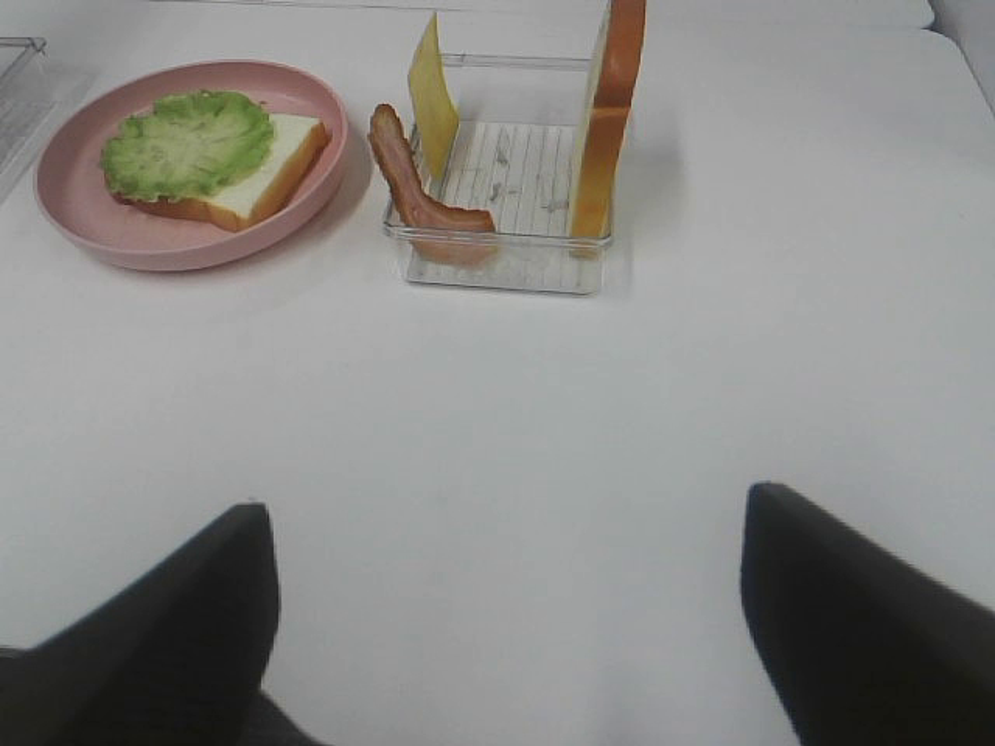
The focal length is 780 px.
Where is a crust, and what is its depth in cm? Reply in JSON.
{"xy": [619, 45], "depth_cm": 40.0}
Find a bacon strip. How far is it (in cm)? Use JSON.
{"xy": [420, 210], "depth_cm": 46.0}
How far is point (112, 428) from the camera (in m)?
0.41
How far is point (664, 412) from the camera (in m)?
0.41
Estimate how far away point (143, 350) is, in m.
0.45
